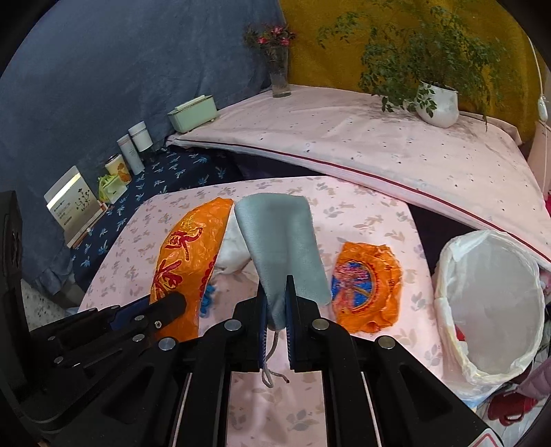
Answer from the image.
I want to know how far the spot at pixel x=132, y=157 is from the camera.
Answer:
73.3 centimetres.
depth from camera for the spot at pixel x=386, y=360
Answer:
5.6 centimetres.
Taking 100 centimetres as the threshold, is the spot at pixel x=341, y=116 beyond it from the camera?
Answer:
No.
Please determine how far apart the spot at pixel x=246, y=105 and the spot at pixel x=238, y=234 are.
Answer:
85.5 centimetres.
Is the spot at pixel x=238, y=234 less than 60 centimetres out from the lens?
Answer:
Yes.
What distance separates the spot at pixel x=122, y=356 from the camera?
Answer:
6.2 centimetres.
